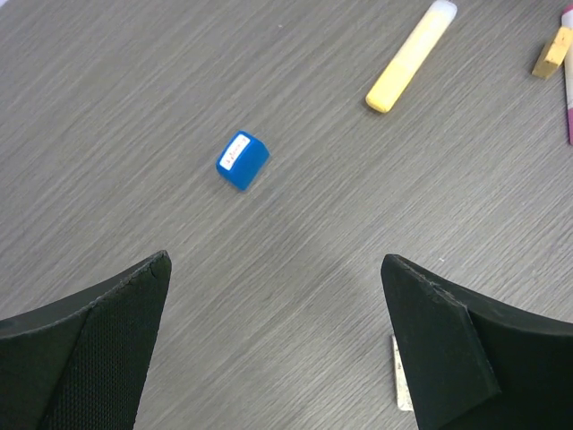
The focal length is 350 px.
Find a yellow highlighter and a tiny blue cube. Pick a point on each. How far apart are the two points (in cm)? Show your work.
Yellow highlighter: at (423, 39), depth: about 30.3 cm
Tiny blue cube: at (243, 157), depth: about 27.6 cm
Difference in the image plane: about 18.6 cm
Depth difference = 30.3 - 27.6 = 2.7 cm
Straight-line distance = sqrt(difference in the image plane^2 + depth difference^2) = sqrt(18.6^2 + 2.7^2) = 18.8 cm
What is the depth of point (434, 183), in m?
0.297
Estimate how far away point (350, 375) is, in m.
0.282
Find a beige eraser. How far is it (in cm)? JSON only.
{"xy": [551, 57], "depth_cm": 27.9}
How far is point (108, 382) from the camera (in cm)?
9.5
